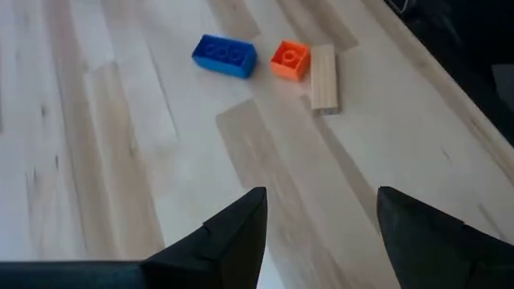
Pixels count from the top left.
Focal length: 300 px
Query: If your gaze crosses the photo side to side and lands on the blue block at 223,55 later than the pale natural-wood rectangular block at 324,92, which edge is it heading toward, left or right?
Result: left
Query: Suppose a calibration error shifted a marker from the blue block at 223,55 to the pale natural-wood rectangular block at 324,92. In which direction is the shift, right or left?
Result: right
